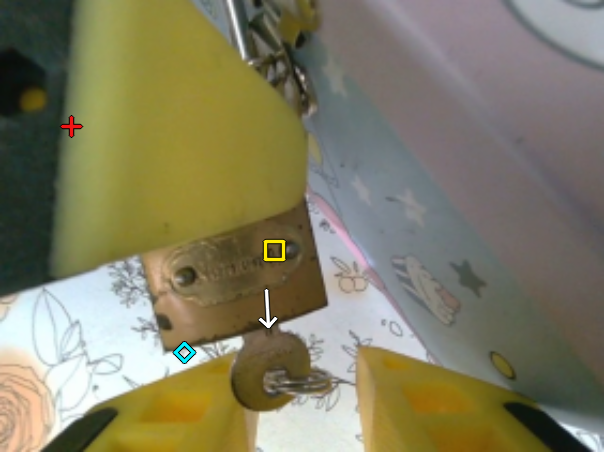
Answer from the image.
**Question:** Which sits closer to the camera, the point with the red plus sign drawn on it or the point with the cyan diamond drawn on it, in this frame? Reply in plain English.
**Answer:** The point with the red plus sign drawn on it, I think.

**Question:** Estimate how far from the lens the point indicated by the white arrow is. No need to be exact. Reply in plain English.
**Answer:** The depth is 65 millimetres.

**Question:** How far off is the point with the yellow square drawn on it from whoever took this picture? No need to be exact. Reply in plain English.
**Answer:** Its depth is about 64 millimetres.

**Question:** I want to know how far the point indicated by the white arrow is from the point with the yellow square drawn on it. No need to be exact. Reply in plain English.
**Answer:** About 14 millimetres.

